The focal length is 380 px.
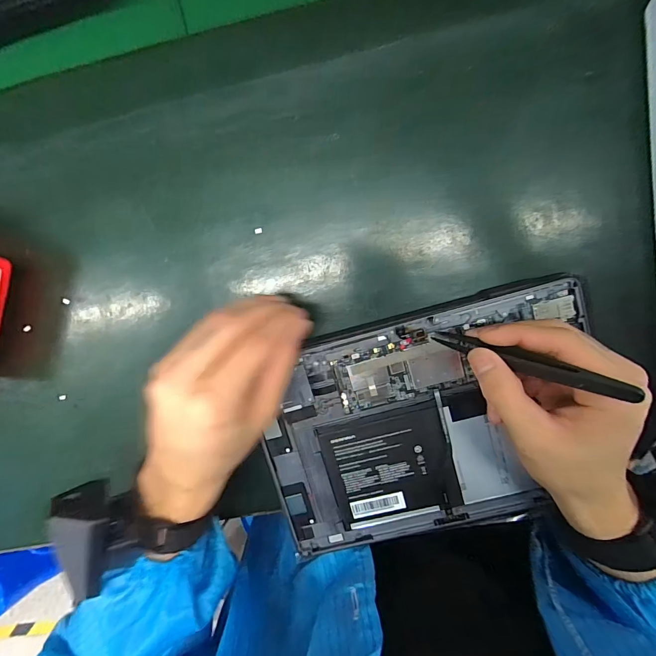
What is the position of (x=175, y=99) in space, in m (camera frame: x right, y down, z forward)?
(-0.119, -0.178, 0.294)

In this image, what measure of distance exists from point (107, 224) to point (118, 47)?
0.449ft

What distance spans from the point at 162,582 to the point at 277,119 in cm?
34.4

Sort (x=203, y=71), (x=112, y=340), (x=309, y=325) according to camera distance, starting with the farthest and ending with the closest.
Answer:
(x=112, y=340) → (x=203, y=71) → (x=309, y=325)

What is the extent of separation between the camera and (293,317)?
9.67 inches

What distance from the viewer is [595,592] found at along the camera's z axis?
0.804 feet

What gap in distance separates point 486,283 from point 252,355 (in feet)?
0.628

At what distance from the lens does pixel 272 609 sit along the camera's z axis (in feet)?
0.967

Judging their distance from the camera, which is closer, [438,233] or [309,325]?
[309,325]

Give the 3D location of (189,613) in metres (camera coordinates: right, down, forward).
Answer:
(-0.095, 0.196, 0.258)

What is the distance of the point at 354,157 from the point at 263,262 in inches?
4.24

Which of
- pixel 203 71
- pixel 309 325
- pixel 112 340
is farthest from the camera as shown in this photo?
pixel 112 340

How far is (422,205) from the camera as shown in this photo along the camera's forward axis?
296 mm

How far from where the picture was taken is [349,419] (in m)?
0.296

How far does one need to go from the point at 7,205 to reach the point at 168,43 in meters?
0.187

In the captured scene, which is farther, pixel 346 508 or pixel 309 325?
pixel 346 508

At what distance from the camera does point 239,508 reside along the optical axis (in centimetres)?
33.5

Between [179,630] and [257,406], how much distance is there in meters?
0.167

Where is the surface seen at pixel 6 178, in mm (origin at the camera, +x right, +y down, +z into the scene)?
(-262, -122, 306)

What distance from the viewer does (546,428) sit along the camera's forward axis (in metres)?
0.211

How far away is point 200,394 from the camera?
20.5 cm

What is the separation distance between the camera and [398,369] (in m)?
0.288

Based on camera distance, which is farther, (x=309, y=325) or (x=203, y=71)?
(x=203, y=71)
